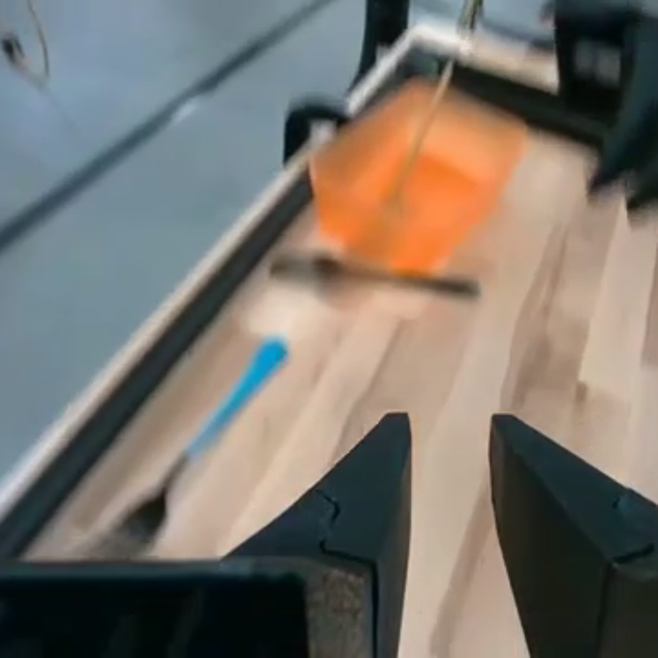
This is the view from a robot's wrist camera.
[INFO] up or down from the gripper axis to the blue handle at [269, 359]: down
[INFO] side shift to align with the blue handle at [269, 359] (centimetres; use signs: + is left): +10.5
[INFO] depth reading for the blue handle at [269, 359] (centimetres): 43.2
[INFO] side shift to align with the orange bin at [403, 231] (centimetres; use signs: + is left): +0.8
